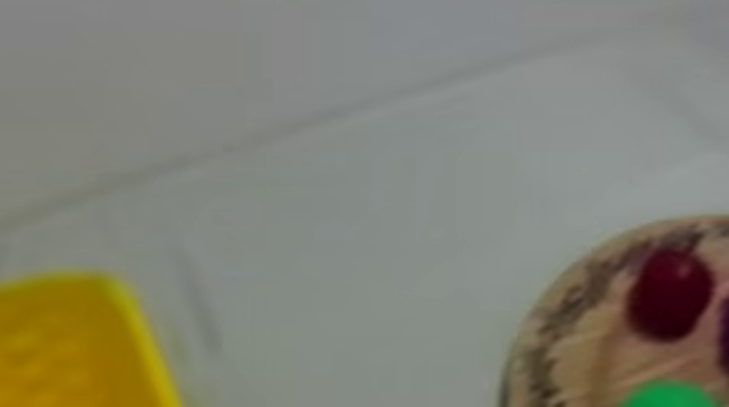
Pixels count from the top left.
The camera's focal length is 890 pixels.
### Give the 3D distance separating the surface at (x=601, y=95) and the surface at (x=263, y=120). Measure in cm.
~30.2 cm

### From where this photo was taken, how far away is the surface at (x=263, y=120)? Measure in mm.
It's 755 mm away.

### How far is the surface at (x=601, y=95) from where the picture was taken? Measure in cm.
The surface at (x=601, y=95) sits about 78.2 cm away.

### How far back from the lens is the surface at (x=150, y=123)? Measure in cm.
Its depth is about 71.4 cm.

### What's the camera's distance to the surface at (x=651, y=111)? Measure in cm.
I'd say 75.7 cm.

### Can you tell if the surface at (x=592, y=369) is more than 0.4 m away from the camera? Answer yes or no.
Yes.

